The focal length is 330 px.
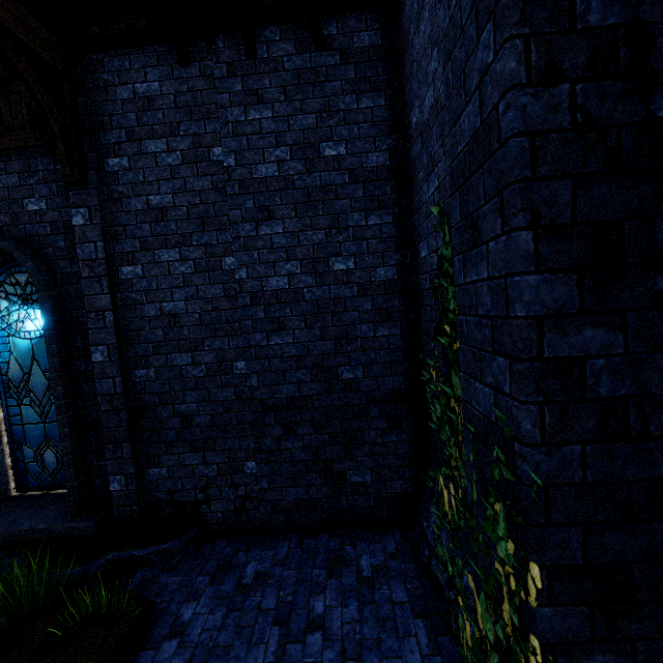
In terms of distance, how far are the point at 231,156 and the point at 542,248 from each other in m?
4.44

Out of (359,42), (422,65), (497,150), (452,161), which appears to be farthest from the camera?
(359,42)

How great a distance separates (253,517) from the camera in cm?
498

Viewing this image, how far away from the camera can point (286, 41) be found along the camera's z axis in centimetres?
445

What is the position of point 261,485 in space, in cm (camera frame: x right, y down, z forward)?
(-104, 229, 494)

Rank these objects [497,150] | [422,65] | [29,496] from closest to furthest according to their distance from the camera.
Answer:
[497,150]
[422,65]
[29,496]

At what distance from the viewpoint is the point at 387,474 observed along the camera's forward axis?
4.86 m

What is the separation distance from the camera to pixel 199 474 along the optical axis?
4.95 m

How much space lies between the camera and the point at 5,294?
5234 millimetres

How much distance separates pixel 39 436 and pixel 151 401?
226 centimetres

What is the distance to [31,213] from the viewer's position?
15.5ft

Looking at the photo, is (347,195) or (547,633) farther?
(347,195)

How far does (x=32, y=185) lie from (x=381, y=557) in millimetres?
7033

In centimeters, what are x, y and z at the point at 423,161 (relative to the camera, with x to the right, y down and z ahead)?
(102, -189, 368)

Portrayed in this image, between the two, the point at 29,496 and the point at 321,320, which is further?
the point at 29,496

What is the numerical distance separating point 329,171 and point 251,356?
282 centimetres

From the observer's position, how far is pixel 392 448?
483cm

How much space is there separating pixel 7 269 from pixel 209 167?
12.1 feet

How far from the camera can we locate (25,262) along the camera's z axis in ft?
14.8

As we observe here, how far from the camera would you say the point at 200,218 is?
15.3 feet

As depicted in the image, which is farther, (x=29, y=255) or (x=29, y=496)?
(x=29, y=496)

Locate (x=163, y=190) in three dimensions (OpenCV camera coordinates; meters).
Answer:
(-2.36, -1.98, 4.65)

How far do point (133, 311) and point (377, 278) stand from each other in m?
3.55
